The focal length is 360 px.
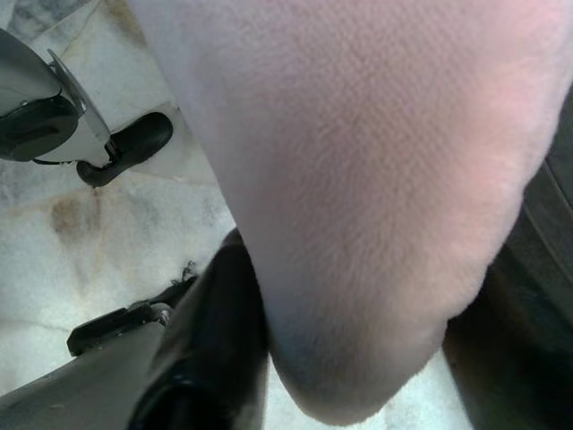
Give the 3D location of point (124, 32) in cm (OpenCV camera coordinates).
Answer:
(-29.5, -31.5, 65.9)

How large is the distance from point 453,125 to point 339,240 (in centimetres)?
2.3

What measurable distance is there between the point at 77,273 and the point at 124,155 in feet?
0.76

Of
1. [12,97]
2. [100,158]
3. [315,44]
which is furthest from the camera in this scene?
[100,158]

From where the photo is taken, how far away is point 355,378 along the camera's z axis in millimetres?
62

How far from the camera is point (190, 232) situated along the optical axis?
2.142ft

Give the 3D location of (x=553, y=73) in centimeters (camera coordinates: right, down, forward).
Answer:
(3.9, -1.9, 5.2)

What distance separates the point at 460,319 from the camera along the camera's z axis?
63mm

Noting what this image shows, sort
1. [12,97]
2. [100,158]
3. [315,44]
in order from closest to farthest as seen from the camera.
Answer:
[315,44], [12,97], [100,158]

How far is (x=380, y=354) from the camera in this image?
0.194 feet

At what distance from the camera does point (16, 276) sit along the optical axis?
0.65 metres

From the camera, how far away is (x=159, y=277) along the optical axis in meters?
0.65

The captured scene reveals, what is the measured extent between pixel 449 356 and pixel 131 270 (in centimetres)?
66.4

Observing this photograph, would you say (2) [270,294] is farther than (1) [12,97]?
No

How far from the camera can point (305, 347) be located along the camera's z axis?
62 millimetres

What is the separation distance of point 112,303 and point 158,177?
0.24 metres

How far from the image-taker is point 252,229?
0.197ft

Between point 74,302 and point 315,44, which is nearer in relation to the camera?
point 315,44

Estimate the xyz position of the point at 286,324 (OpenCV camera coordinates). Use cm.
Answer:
(0.0, 2.0, 6.2)

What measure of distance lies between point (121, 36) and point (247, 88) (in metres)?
0.73

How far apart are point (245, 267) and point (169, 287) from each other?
62.7cm

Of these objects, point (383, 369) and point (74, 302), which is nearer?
point (383, 369)

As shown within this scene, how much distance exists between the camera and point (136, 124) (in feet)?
2.06
